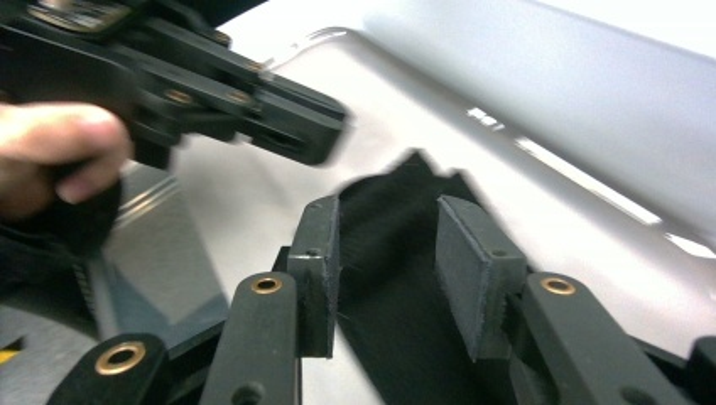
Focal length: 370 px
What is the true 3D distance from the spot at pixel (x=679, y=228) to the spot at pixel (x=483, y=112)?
Roughly 10.7 cm

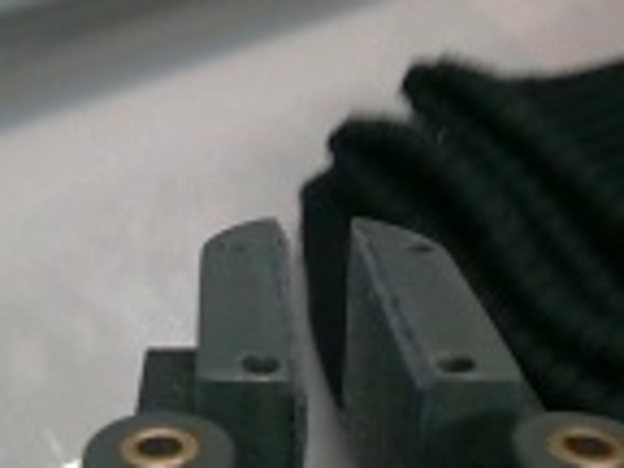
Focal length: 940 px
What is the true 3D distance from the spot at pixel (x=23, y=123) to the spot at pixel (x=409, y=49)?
Roughly 8.2 cm

